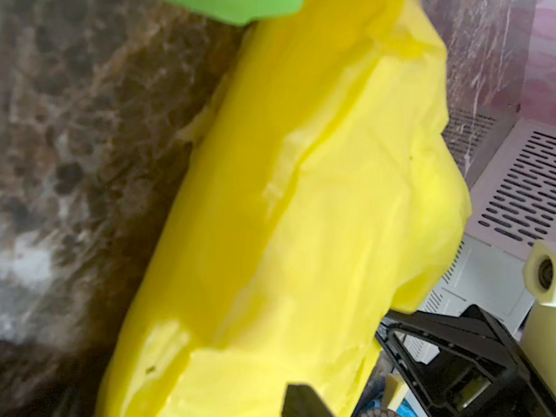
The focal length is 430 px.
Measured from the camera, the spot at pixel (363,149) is 0.10 m away.
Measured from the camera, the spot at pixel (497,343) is 0.32 m away.
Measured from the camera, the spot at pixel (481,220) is 0.51 m away.
